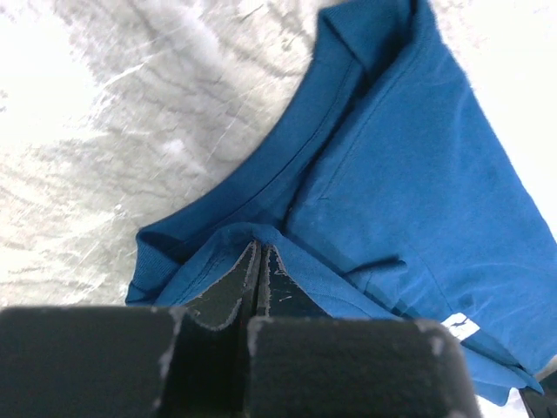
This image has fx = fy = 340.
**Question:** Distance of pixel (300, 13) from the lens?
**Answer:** About 5.3 in from the camera.

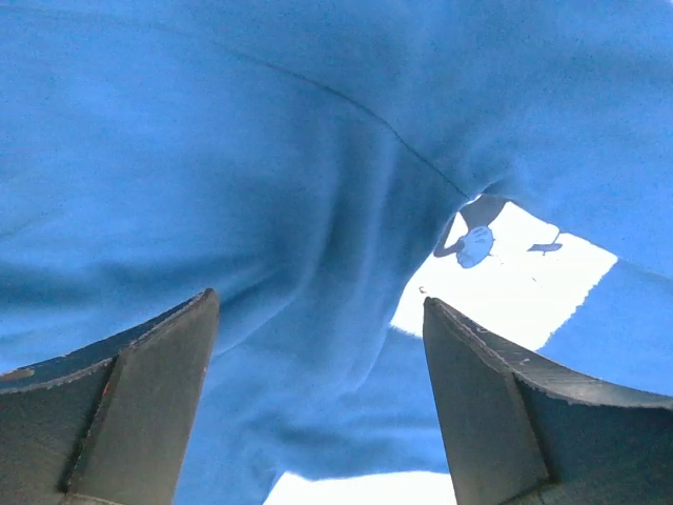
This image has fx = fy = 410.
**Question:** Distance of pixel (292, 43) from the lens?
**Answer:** About 5.9 in from the camera.

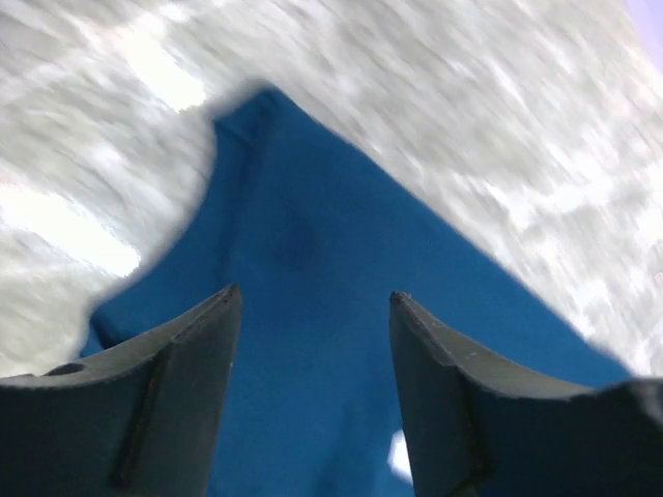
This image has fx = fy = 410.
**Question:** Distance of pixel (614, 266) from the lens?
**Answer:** About 14.0 in from the camera.

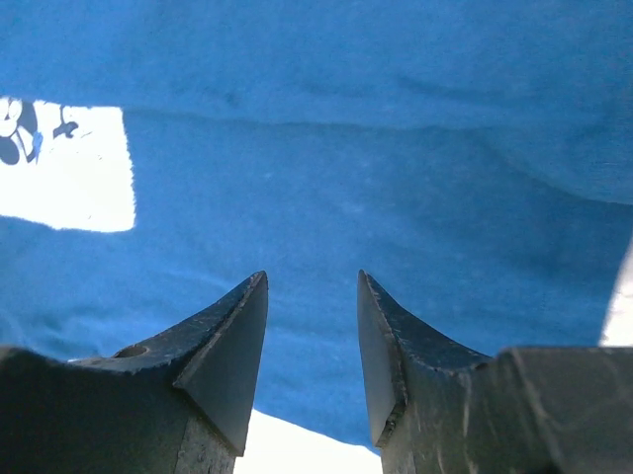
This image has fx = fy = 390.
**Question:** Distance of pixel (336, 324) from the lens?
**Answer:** About 8.7 in from the camera.

